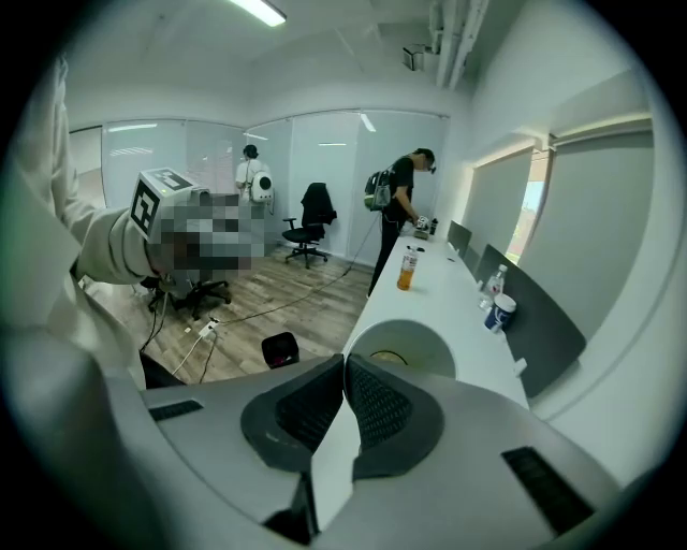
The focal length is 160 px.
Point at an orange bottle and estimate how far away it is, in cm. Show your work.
Position in the image: (409, 264)
Endpoints: (401, 289), (414, 247)
Span in the image = √((414 - 401)² + (289 - 247)²) = 44 px
True span ≈ 20.0 cm
Depth = focal length · true span / span in the image = 160 · 20.0 / 44 = 72.7 cm
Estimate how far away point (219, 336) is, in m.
1.182
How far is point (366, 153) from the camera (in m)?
1.995
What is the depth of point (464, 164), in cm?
158.9
